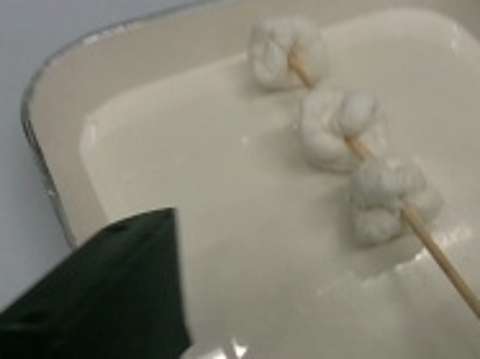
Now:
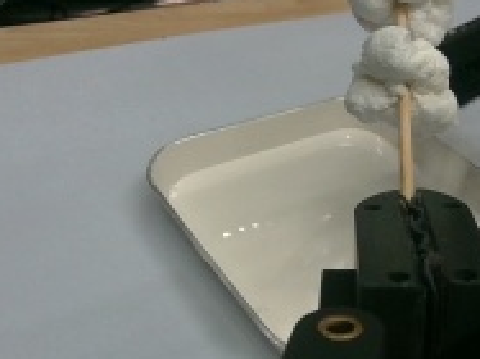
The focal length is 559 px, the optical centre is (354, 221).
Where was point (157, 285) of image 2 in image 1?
hidden
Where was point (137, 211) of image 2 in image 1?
[25, 166]
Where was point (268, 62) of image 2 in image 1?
out of view
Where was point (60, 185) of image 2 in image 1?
out of view
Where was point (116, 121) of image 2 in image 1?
out of view
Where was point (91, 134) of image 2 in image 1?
out of view
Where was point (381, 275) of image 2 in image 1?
on the gripper
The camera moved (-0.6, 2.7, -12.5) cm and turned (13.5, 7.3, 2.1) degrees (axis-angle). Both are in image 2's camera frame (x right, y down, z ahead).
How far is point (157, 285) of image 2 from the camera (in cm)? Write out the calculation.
Same point in image 1: hidden, so can't triangulate
Estimated depth: about 23.1 cm
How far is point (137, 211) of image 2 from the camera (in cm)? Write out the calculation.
Same point in image 1: (25, 166)
Lens distortion: small
Without the rotation = (25, 166) rotated by (-13.5, -7.3, -2.1) degrees = (-82, 314)
Shift in x = -82 - 137 = -219 px
Pixels from centre = -82 - 354 = -436 px
Depth = (focal length * move right - pixels from centre * move ahead) / shift = (559 * (-0.6) - (-436) * (-12.5)) / (-219) = (-335.4 - 5450) / (-219) = -5785.4 / (-219) = 26.4 cm
